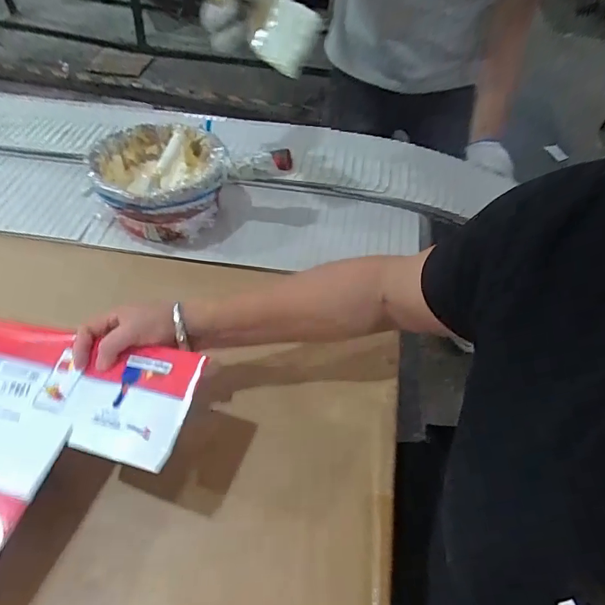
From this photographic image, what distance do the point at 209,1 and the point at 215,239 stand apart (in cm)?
32.4

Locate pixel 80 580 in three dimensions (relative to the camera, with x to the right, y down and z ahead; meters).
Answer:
(-0.203, 0.253, 0.404)

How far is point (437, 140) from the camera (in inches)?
53.49

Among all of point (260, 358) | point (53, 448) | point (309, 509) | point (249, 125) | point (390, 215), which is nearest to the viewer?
point (53, 448)

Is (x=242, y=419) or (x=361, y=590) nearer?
(x=361, y=590)

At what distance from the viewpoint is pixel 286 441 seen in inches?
19.10

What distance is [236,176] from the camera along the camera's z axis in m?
0.663

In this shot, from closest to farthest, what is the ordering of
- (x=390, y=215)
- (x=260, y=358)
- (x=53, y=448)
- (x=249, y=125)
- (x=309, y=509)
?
(x=53, y=448) → (x=309, y=509) → (x=260, y=358) → (x=390, y=215) → (x=249, y=125)

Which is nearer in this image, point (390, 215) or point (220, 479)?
point (220, 479)

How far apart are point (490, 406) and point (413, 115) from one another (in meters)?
1.140

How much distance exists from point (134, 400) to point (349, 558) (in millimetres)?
258

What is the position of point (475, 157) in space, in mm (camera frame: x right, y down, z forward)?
(349, -293, 895)

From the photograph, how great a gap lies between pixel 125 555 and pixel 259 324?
0.253 m

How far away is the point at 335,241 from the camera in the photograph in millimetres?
718

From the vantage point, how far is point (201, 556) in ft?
1.410

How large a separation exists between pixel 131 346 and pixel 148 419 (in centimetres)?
7.9

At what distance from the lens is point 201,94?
7.968 ft

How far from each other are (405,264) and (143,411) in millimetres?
288

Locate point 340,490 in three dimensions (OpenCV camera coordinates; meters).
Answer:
(0.040, 0.195, 0.460)

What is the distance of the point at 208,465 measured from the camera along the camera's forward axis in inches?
18.72

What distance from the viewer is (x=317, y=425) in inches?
19.84

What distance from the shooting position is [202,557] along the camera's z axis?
429 millimetres

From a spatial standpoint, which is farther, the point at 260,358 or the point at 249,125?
the point at 249,125
